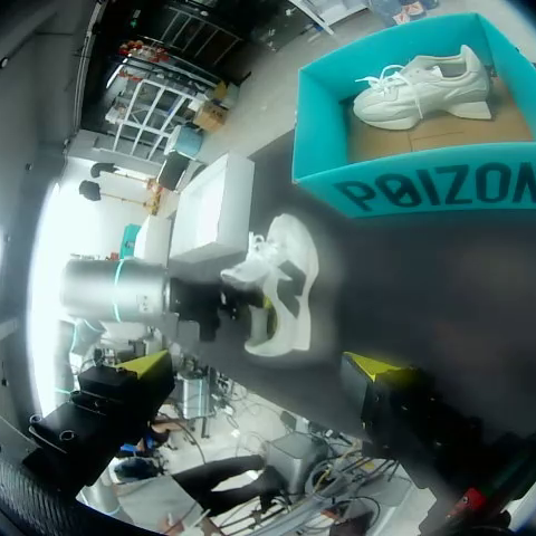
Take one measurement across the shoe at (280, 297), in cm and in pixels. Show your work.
Real size ~ 23.2 cm
Edges: (260, 237), (297, 348)
Apparent size = sqrt((297 - 260)**2 + (348 - 237)**2) = 117 px
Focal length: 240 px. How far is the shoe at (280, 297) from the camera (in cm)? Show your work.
Depth = focal length * real size / apparent size = 240 * 23.2 / 117 = 47.6 cm
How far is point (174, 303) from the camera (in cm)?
34.3
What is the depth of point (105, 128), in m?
3.572
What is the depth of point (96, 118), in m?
3.313
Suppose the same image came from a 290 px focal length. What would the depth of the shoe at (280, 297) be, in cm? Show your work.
Depth = focal length * real size / apparent size = 290 * 23.2 / 117 = 57.5 cm
